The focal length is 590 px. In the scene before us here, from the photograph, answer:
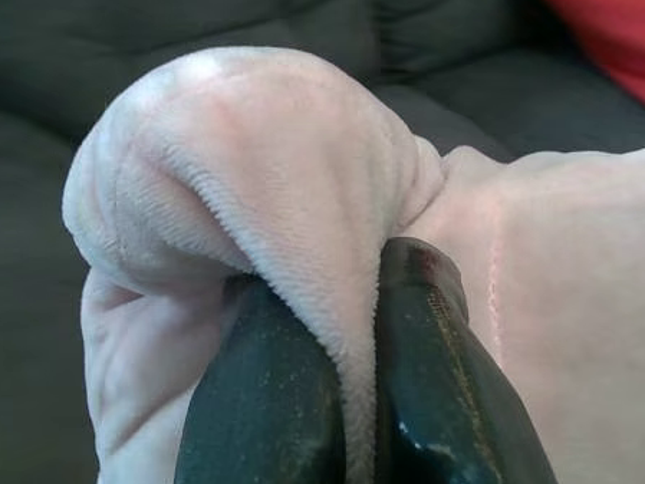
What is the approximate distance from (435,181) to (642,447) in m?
0.056

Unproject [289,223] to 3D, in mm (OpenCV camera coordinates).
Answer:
(-4, -2, 66)

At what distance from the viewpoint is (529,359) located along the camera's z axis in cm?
10.3

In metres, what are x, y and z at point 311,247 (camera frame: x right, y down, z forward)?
(-0.001, 0.001, 0.065)

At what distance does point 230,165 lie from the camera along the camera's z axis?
67 millimetres

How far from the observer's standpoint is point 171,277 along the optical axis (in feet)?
0.296

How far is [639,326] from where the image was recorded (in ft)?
0.333

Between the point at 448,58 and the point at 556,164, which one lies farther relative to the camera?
the point at 448,58

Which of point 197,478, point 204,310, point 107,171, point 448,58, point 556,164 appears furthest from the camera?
point 448,58

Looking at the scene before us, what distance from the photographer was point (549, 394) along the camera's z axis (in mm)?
99

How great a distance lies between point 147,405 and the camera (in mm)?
111

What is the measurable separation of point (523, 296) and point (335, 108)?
0.054 meters

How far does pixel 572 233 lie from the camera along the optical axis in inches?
4.47

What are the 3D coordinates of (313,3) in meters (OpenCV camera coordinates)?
(-0.012, -0.326, 0.781)

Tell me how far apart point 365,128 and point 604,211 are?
59mm

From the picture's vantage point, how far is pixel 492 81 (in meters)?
0.815

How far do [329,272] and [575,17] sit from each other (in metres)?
0.807

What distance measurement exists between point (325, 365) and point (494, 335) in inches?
2.08

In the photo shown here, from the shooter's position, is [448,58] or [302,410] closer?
[302,410]

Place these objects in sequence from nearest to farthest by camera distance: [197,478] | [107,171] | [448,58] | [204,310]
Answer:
[197,478], [107,171], [204,310], [448,58]

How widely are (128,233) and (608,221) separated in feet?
0.290

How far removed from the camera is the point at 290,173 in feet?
0.224
